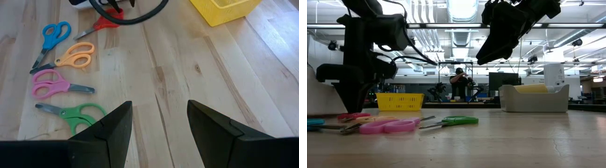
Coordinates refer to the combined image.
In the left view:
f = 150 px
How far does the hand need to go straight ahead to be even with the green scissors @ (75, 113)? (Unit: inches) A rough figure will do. To be level with the green scissors @ (75, 113), the gripper must still advance 4 inches.
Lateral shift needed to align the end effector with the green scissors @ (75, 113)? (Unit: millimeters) To be in line with the green scissors @ (75, 113), the fingertips should slide 126 millimeters to the left.
